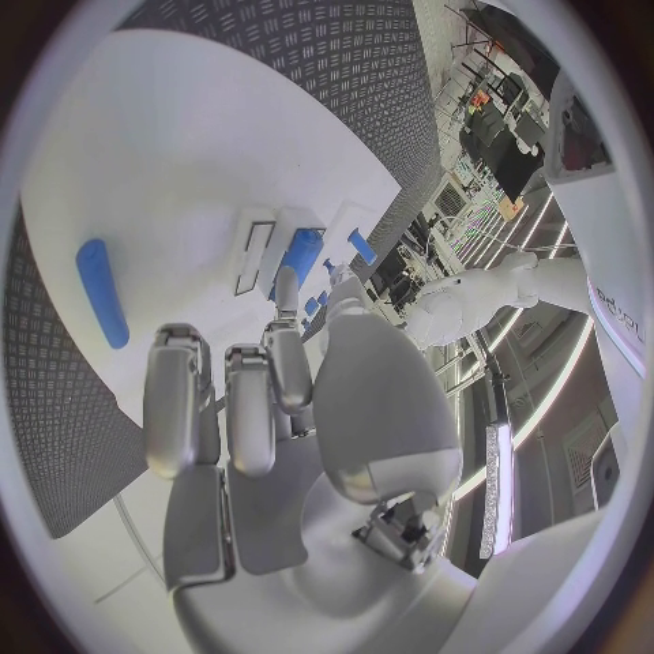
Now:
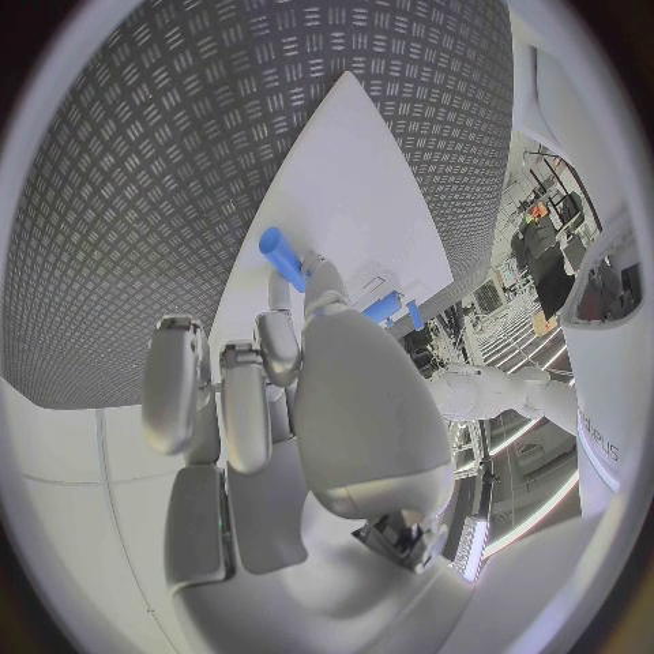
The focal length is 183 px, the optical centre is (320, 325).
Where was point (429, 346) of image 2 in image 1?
[405, 272]
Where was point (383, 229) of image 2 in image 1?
[224, 155]
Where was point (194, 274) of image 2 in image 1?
[58, 362]
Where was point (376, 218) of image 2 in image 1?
[197, 147]
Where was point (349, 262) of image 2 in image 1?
[206, 230]
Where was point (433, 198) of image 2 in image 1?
[291, 64]
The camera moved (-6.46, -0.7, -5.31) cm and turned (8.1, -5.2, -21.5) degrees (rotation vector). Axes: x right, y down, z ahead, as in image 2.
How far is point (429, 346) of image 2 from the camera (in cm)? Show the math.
In image 1: (405, 272)
Lens distortion: too large to triangulate
Depth ≈ 164.9 cm
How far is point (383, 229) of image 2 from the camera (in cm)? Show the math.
In image 1: (224, 155)
Lens distortion: too large to triangulate
Depth ≈ 13.3 cm
